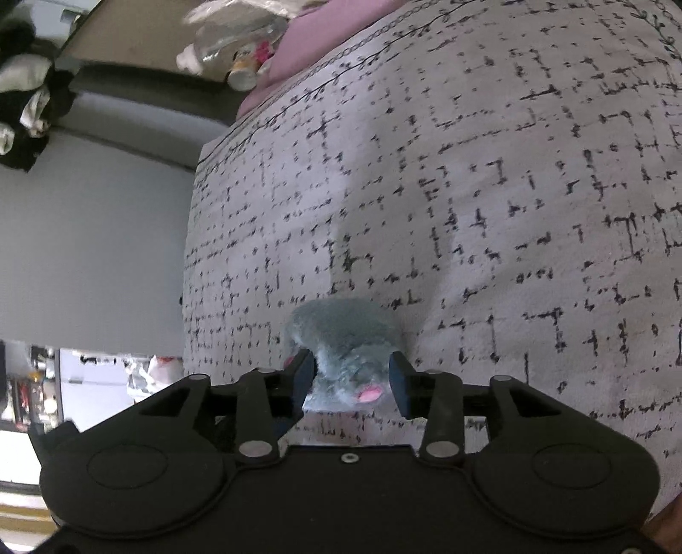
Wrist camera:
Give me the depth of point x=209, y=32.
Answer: Approx. 408 mm.
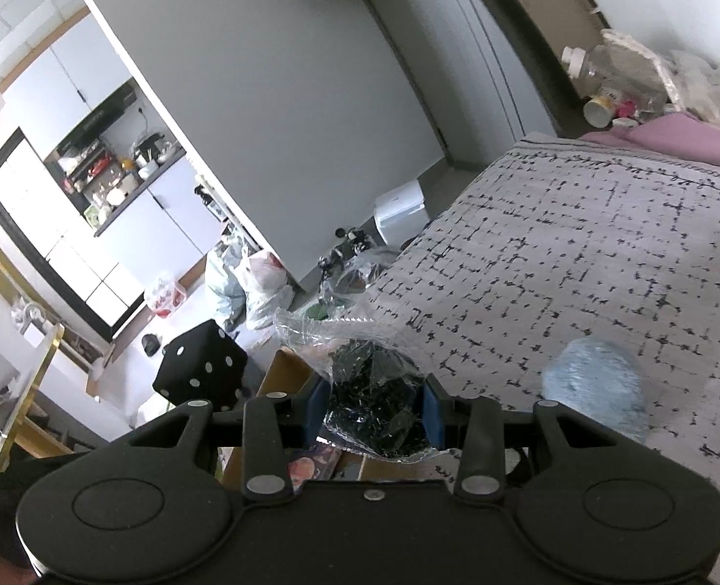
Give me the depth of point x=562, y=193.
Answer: Approx. 436 mm.
